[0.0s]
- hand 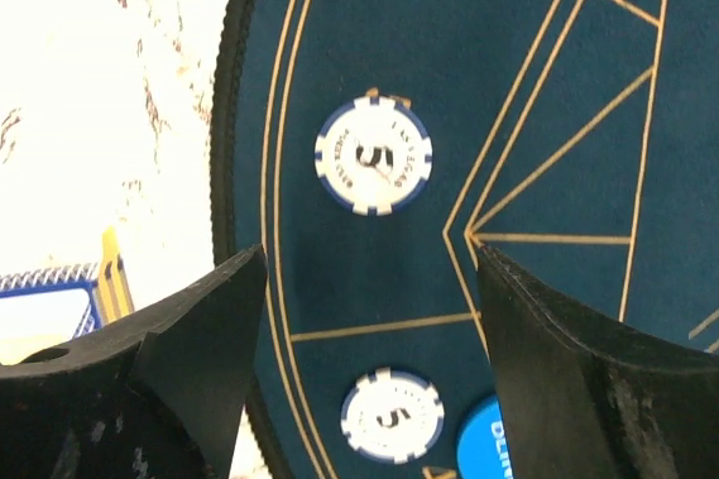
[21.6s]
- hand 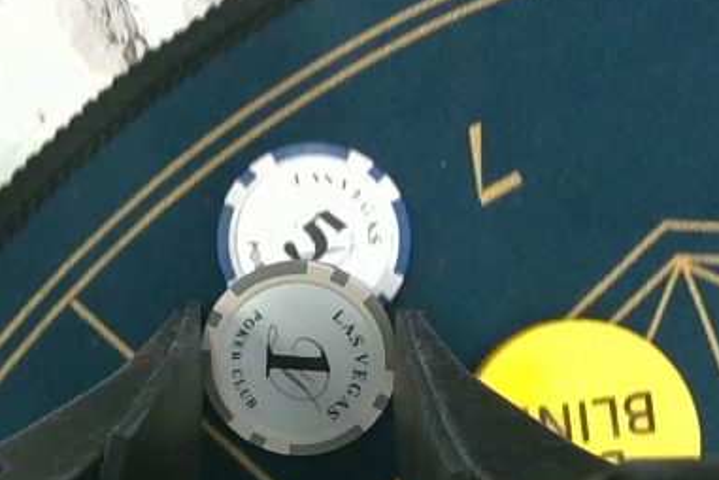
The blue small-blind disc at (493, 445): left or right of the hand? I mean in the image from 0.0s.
To grasp the blue small-blind disc at (493, 445), the jaws have to slide right.

